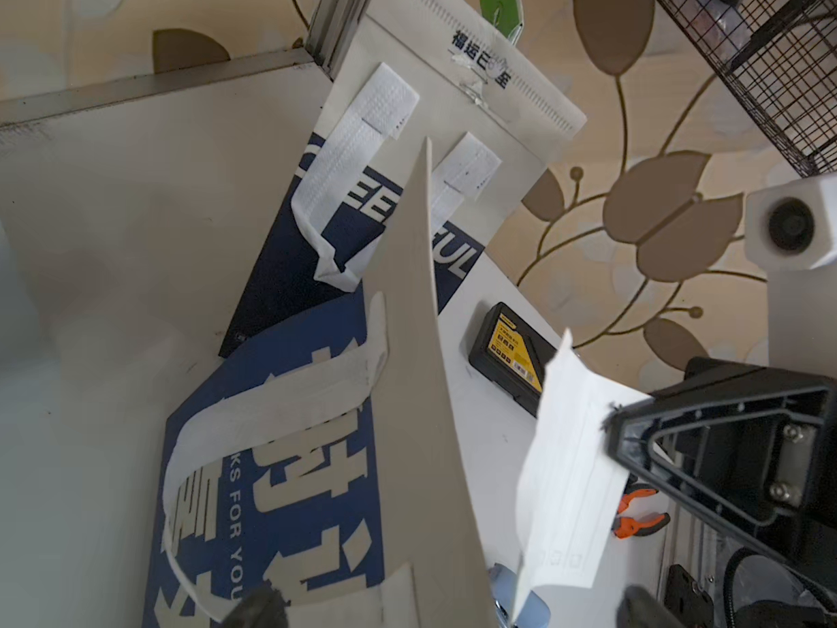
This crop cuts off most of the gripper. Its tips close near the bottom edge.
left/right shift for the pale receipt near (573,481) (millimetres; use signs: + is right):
+47
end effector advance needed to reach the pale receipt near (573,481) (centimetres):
7.5
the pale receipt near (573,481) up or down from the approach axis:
down
